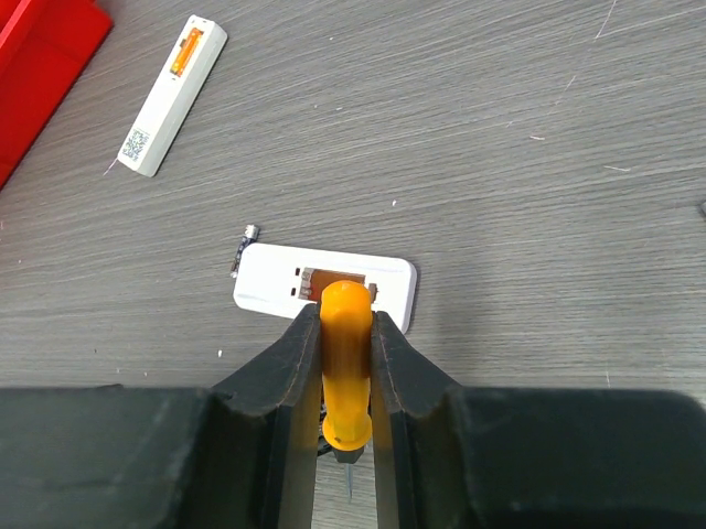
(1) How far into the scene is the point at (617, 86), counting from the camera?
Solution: About 244 mm.
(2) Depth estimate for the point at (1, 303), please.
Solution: Its depth is about 465 mm.
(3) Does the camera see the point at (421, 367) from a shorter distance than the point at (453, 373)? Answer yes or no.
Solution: yes
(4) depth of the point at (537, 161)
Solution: Looks like 255 mm.
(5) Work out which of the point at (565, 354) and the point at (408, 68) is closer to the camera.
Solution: The point at (565, 354) is the nearer one.
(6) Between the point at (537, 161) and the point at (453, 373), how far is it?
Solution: roughly 135 mm
